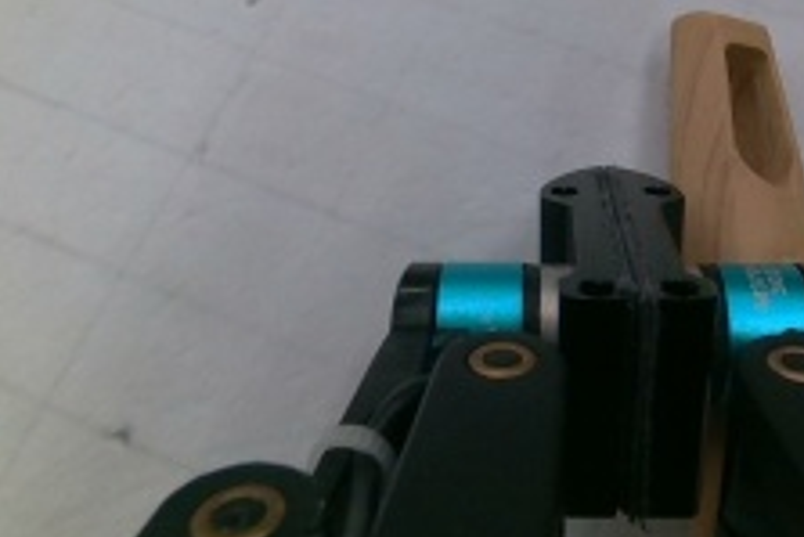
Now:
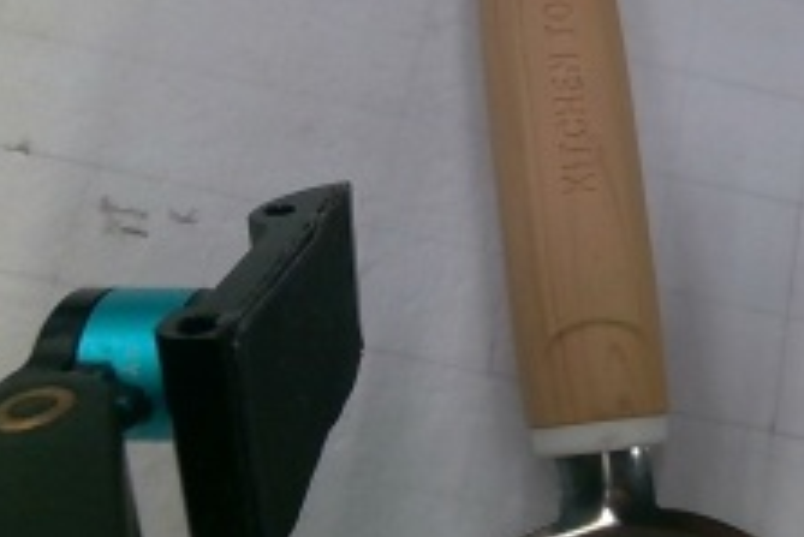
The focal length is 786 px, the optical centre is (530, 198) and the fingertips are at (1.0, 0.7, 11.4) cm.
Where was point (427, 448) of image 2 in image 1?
out of view
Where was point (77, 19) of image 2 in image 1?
[217, 278]
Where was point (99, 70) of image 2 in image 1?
[229, 349]
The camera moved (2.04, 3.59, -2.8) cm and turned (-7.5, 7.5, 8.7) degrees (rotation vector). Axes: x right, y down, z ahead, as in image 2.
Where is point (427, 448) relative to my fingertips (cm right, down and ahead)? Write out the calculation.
Match in image 1: out of view, so can't triangulate
Depth ~ 12.5 cm
Right of the camera = (x - centre x) * depth / focal length = (427 - 530) * 12.5 / 786 = -1.6 cm
Down from the camera = (y - centre y) * depth / focal length = (448 - 198) * 12.5 / 786 = 4.0 cm
Offset = (right, down, depth) - fingertips = (-1.6, 4.0, 12.5) - (1.0, 0.7, 11.4) = (-2.6, 3.3, 1.1) cm
If I closed now, would that point be between the fingertips? no
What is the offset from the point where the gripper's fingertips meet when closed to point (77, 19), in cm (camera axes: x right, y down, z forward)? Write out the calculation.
Match in image 1: (217, 278)
Lens distortion: small
With the camera's turn undone = (217, 278) rotated by (7.5, -7.5, -8.7) degrees = (103, 234)
Parallax in y = 234 - 19 = 215 px
Pixels from centre = 234 - 198 = 36 px
Depth = (focal length * move down - pixels from centre * move ahead) / parallax = (786 * 3.59 - 36 * (-2.8)) / 215 = (2821.74 - (-100.8)) / 215 = 2922.54 / 215 = 13.6 cm
Right of the camera = (x - centre x) * depth / focal length = (77 - 530) * 13.6 / 786 = -7.8 cm
Down from the camera = (y - centre y) * depth / focal length = (19 - 198) * 13.6 / 786 = -3.1 cm
Offset = (right, down, depth) - fingertips = (-7.8, -3.1, 13.6) - (1.0, 0.7, 11.4) = (-8.8, -3.8, 2.2) cm
If I closed now, would that point be between the fingertips? no
